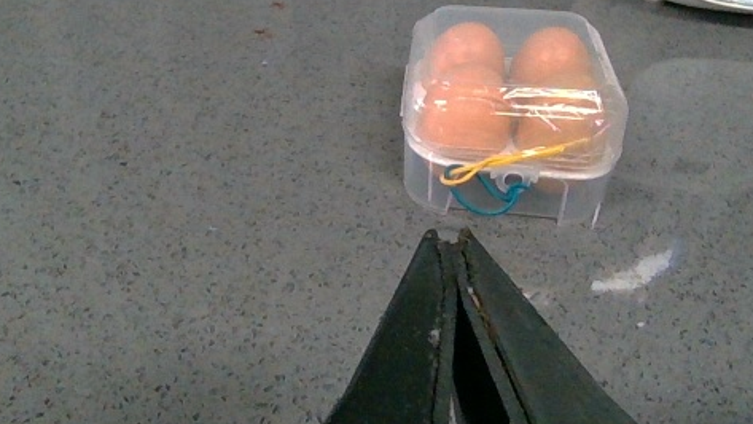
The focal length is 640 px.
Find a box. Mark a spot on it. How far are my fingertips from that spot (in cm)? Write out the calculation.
Where the fingertips would meet: at (437, 253), depth: about 10.2 cm
Box: at (515, 102), depth: about 28.1 cm
Forward = object depth - fingertip depth = 28.1 - 10.2 = 17.9 cm
Right of the fingertips: about 5.0 cm
Down from the fingertips: about -2.9 cm
Straight-line distance = sqrt(forward^2 + right^2 + down^2) = sqrt(17.9^2 + 5.0^2 + (-2.9)^2) = 18.8 cm
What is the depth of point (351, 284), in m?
0.263
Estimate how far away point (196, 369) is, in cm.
22.7
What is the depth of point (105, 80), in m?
0.382
